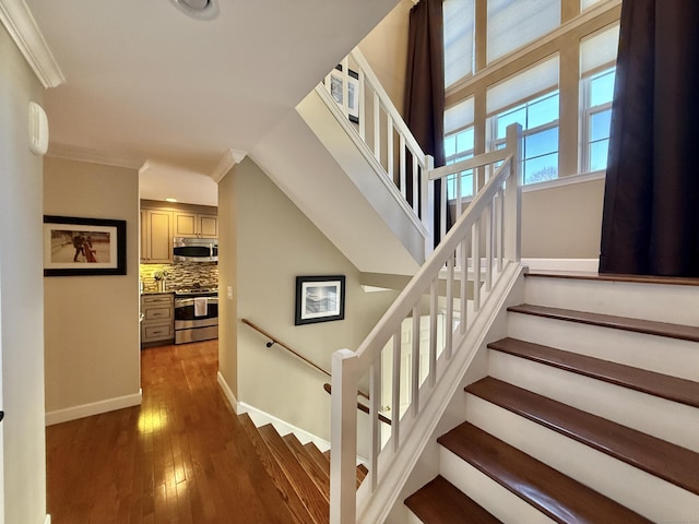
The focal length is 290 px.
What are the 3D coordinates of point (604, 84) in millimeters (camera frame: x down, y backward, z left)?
(-1511, -2508, -2171)

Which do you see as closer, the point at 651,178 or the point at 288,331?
the point at 651,178

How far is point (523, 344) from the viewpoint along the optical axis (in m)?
1.53

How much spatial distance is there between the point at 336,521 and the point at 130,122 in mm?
2549

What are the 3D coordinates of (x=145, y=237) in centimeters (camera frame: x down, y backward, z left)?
(-40, -481, 332)

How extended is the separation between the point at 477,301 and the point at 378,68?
3.51m

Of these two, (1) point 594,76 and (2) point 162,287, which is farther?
(2) point 162,287

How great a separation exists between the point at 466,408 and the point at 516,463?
0.29m

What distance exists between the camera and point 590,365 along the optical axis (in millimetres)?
1252

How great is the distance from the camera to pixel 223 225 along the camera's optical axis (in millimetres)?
3086

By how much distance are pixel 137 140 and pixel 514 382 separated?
300 cm

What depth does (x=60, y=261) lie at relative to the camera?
250 centimetres

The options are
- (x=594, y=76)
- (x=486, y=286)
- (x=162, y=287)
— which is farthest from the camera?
(x=162, y=287)

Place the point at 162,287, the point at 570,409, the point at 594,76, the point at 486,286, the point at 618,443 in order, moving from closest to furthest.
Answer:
the point at 618,443, the point at 570,409, the point at 486,286, the point at 594,76, the point at 162,287

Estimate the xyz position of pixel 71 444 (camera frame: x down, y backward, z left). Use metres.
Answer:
(1.37, -2.20, 2.08)

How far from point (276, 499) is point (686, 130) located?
3.27 metres

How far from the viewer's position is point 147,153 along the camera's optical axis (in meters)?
2.56

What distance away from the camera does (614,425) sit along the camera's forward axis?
110 cm

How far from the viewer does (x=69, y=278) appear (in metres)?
2.53

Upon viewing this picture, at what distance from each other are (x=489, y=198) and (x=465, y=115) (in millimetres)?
2429

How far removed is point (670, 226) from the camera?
5.87ft

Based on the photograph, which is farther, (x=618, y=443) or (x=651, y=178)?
(x=651, y=178)

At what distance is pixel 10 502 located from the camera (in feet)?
3.66
